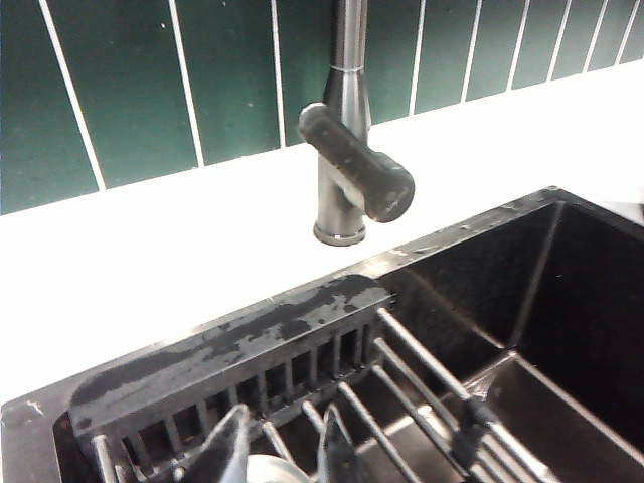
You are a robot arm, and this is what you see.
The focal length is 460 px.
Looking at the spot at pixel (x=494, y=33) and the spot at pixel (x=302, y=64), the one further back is the spot at pixel (x=494, y=33).
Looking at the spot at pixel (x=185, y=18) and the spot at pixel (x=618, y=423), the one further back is the spot at pixel (x=618, y=423).
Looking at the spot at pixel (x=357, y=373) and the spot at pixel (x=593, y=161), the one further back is the spot at pixel (x=593, y=161).
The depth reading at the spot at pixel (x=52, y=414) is 25.2 cm.
